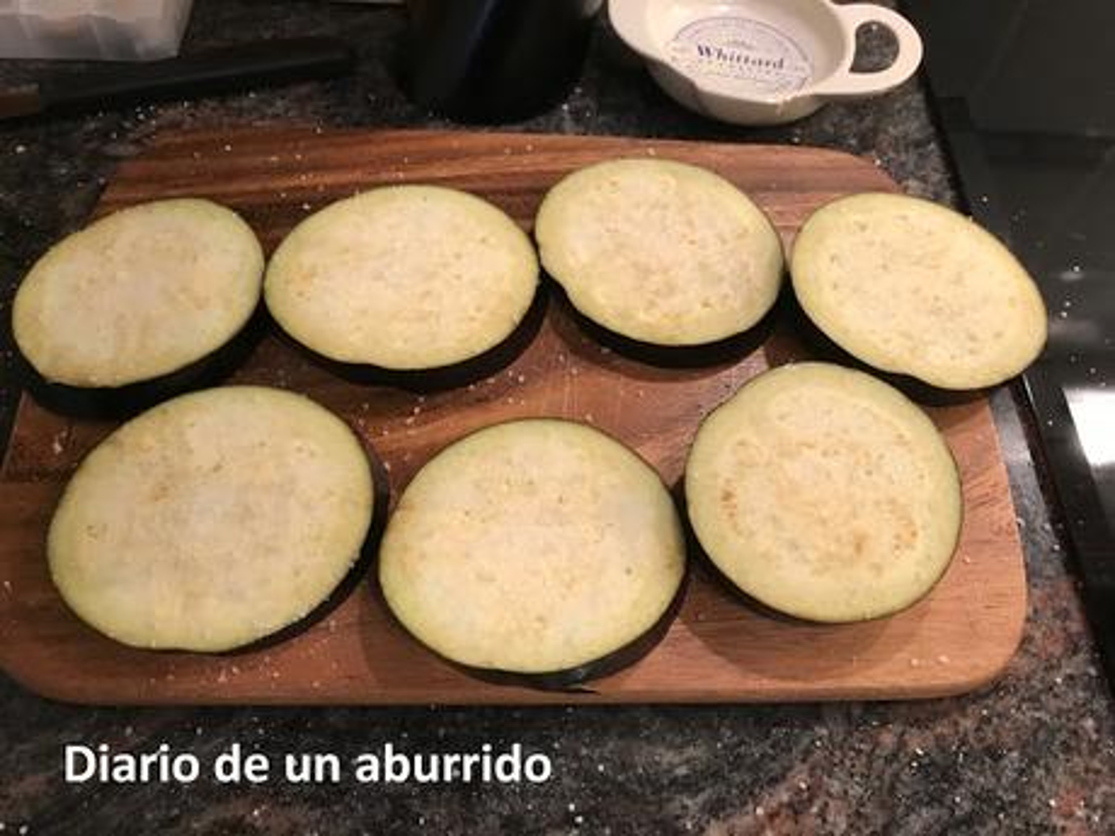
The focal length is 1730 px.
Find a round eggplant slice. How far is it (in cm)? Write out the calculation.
Location: (212, 519)
Edges: (54, 580), (367, 459)
Span in the image = √((367 − 54)² + (580 − 459)²) = 336 px
Real span ≈ 10.2 cm
Distance from the camera = focal length × real span ÷ span in the image = 1730 × 10.2 ÷ 336 = 52.5 cm
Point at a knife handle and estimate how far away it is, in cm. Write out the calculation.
Location: (199, 73)
Edges: (39, 95), (352, 54)
Span in the image = √((352 − 39)² + (95 − 54)²) = 316 px
Real span ≈ 12.0 cm
Distance from the camera = focal length × real span ÷ span in the image = 1730 × 12.0 ÷ 316 = 65.7 cm
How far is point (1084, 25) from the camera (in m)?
0.732
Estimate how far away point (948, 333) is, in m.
0.582
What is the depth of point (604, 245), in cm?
59.3
